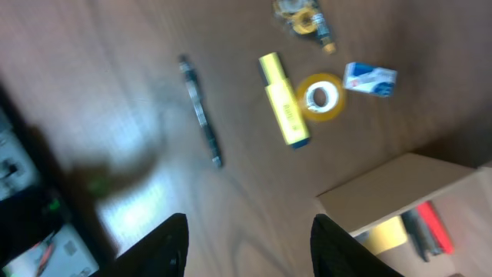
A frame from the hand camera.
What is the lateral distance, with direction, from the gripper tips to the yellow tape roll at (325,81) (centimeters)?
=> Close to 9.0 cm to the right.
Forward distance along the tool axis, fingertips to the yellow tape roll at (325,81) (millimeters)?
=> That'd be 218 mm.
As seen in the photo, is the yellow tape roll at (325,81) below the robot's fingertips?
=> No.
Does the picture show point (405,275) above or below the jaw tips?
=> In the picture, point (405,275) is below the jaw tips.
